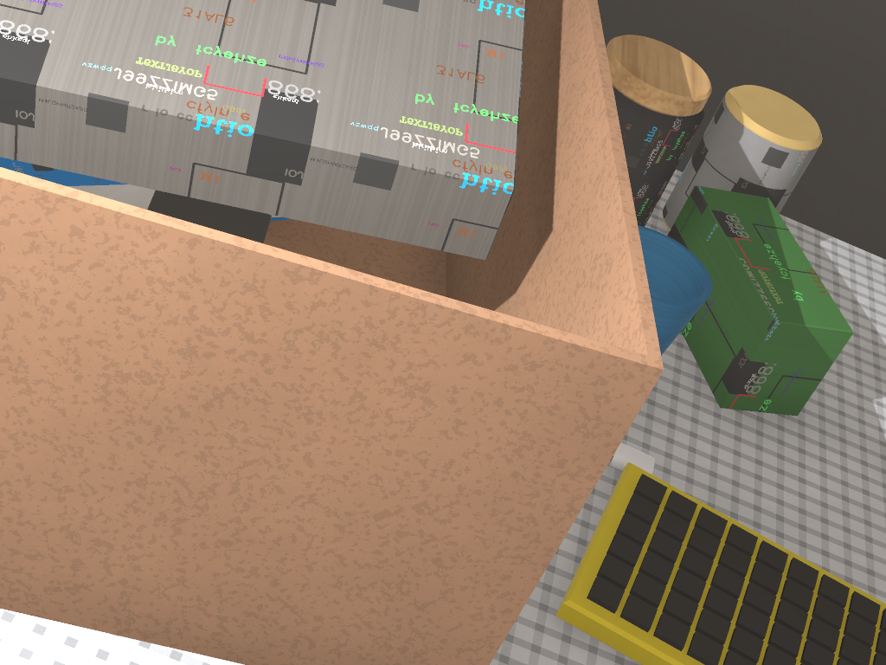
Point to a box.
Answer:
(757,305)

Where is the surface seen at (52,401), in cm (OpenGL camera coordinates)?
(-15.1, -2.7, -60.4)

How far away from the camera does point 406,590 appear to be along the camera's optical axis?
671 millimetres

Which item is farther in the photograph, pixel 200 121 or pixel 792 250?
pixel 792 250

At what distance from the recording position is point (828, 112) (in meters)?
3.723

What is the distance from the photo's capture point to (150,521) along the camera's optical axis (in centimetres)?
64.5

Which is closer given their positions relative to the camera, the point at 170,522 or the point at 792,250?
the point at 170,522

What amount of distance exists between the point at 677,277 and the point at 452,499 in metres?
0.357

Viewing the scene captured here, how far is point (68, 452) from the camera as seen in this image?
621 mm

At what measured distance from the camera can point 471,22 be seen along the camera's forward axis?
79.5cm

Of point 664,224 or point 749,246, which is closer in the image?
point 749,246

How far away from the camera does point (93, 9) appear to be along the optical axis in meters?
0.738

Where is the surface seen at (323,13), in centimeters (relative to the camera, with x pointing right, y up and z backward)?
(-5.9, 15.7, -77.3)

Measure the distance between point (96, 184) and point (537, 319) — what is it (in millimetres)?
275

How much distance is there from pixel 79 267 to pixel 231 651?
214 millimetres

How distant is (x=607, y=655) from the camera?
30.96 inches

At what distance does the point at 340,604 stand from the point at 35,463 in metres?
0.145

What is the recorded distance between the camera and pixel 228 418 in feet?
2.002
